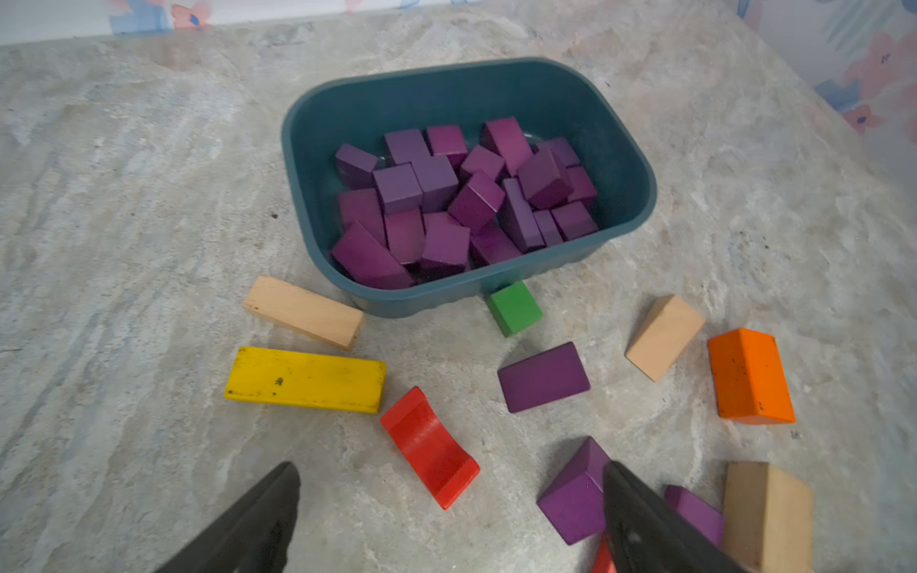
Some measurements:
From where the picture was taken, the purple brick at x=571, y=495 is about 189 millimeters away.
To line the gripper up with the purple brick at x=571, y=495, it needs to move 70 millimeters right.
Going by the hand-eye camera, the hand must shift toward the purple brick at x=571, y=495 down.
